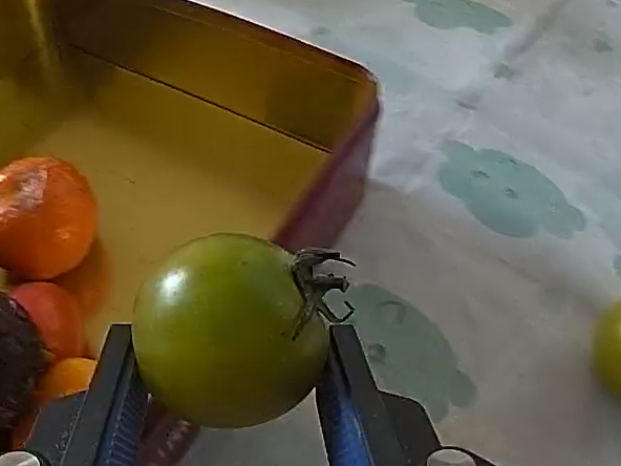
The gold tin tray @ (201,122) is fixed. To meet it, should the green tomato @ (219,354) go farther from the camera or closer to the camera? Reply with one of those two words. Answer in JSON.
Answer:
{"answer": "farther"}
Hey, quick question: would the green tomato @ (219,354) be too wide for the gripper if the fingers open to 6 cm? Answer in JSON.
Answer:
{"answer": false}
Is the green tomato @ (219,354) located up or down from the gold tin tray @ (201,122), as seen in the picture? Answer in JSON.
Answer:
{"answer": "down"}
